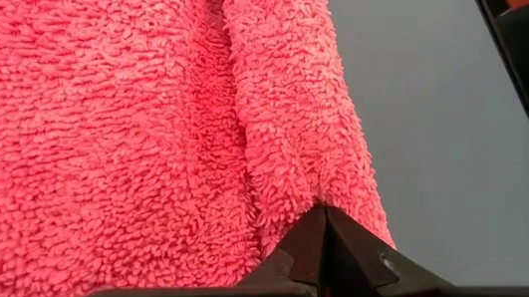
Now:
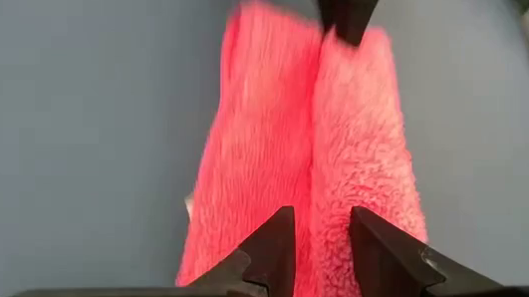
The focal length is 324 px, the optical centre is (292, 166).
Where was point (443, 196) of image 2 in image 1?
[393, 108]
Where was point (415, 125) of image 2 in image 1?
[353, 27]
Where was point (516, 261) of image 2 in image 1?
[470, 169]
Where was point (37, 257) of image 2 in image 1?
out of view
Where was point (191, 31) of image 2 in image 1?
out of view
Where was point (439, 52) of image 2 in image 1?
out of view
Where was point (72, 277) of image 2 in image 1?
out of view
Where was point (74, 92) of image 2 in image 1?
out of view
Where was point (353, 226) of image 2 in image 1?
on the gripper
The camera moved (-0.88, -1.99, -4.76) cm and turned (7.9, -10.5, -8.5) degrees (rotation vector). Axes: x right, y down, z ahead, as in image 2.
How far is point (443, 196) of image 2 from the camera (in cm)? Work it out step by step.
Same point in image 1: (393, 108)
Lens distortion: small
Without the rotation = (393, 108) rotated by (-7.9, 10.5, 8.5) degrees = (466, 172)
Disparity in y = 172 − 196 = -24 px
Pixels from centre = 172 − 166 = 6 px
Depth = (focal length × move down − pixels from centre × move ahead) ÷ disparity = (324 × (-1.99) − 6 × (-4.76)) ÷ (-24) = (-644.76 − (-28.56)) ÷ (-24) = -616.2 ÷ (-24) = 25.7 cm
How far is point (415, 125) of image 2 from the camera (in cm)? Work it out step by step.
Same point in image 1: (353, 27)
Lens distortion: small
Without the rotation = (353, 27) rotated by (-7.9, 10.5, 8.5) degrees = (430, 86)
Disparity in y = 86 − 125 = -39 px
Pixels from centre = 86 − 166 = -80 px
Depth = (focal length × move down − pixels from centre × move ahead) ÷ disparity = (324 × (-1.99) − (-80) × (-4.76)) ÷ (-39) = (-644.76 − 380.8) ÷ (-39) = -1025.56 ÷ (-39) = 26.3 cm
